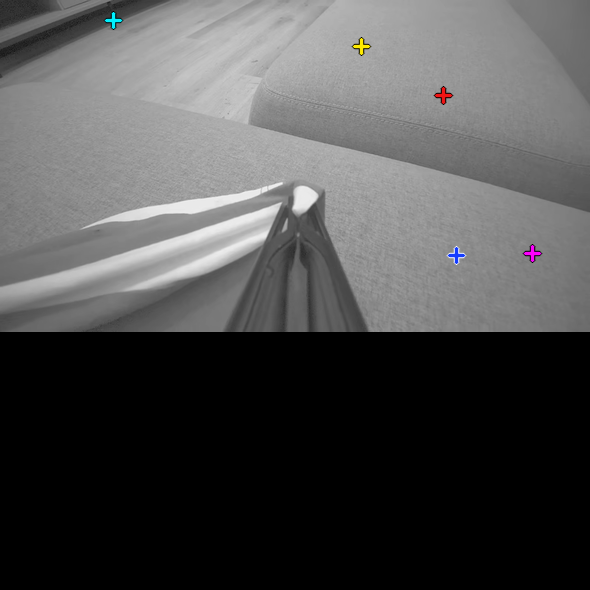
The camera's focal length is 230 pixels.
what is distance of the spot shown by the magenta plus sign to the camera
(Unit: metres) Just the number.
0.150
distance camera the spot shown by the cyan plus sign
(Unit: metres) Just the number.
1.655
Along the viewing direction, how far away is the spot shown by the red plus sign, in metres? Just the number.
0.312
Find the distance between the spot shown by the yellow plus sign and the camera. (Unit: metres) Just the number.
0.388
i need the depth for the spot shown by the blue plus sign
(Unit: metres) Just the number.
0.147
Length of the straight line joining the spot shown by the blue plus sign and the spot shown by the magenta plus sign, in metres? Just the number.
0.059
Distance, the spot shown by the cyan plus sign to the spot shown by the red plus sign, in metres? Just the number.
2.373
